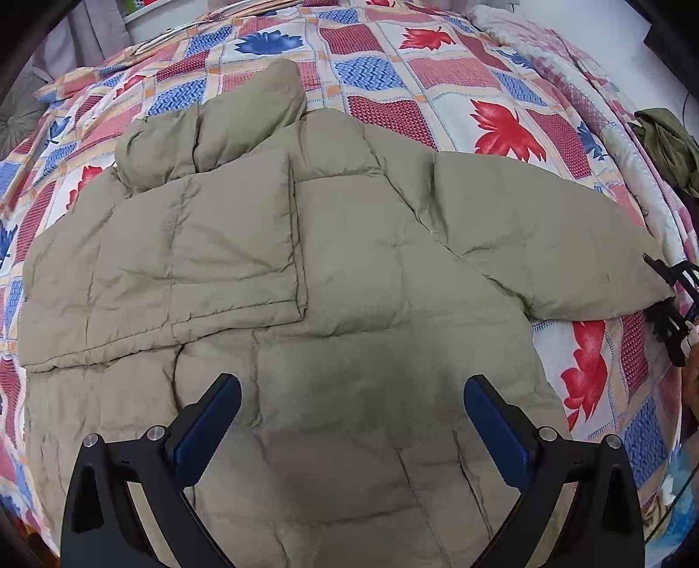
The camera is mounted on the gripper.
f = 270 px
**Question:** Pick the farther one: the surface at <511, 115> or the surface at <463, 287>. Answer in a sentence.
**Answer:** Of the surface at <511, 115> and the surface at <463, 287>, the more remote from the camera is the surface at <511, 115>.

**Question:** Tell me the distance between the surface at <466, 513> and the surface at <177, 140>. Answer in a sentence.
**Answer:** The actual distance between the surface at <466, 513> and the surface at <177, 140> is close to 391 millimeters.

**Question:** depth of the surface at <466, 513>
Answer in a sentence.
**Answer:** The camera sees the surface at <466, 513> at a depth of 124 millimeters.

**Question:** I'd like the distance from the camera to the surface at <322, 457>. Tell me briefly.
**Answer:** The scene depth at the surface at <322, 457> is 136 millimeters.

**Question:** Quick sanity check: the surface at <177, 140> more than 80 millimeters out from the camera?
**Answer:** Yes.

